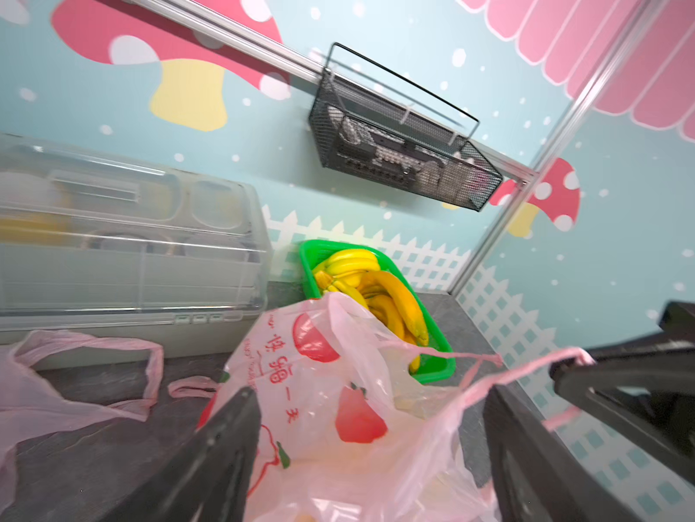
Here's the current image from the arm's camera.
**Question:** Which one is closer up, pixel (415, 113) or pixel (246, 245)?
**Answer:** pixel (246, 245)

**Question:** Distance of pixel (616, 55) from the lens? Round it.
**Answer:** 65 centimeters

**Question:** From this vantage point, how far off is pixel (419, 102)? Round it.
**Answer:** 60 centimeters

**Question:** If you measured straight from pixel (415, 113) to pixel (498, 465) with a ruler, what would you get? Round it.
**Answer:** 60 centimeters

